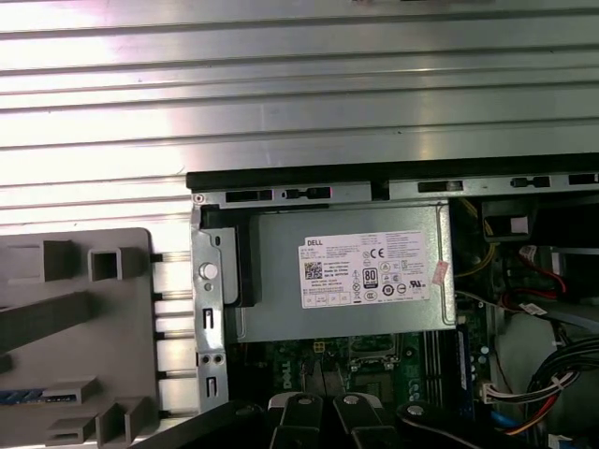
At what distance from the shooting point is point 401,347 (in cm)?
35.8

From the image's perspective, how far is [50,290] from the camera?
14.50 inches

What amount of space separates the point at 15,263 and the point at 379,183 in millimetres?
371

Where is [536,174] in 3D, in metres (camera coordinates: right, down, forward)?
(0.141, -0.032, 0.218)

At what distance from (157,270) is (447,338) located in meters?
0.296

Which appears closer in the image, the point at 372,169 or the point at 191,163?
the point at 372,169

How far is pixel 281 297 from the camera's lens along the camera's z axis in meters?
0.221

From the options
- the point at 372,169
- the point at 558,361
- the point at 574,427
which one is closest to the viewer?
the point at 372,169

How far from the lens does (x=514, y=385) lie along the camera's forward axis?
373 mm

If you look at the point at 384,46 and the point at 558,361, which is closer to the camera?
the point at 558,361

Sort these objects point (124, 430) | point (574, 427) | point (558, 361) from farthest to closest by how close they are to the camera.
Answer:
point (574, 427)
point (124, 430)
point (558, 361)

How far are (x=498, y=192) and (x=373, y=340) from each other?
199mm

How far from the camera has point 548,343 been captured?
375 mm

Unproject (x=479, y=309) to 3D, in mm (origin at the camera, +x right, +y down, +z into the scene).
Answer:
(177, 79, 362)

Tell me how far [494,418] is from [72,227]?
45.1 cm

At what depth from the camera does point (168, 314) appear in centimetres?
37.6

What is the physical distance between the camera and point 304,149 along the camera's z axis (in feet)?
1.263

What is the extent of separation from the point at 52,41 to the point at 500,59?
474mm

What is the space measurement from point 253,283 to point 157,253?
0.648 ft

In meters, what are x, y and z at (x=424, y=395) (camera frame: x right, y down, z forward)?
(0.122, 0.163, 0.360)

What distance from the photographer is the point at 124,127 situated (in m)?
0.382

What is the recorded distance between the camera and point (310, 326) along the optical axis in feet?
0.727

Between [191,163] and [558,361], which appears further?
[191,163]
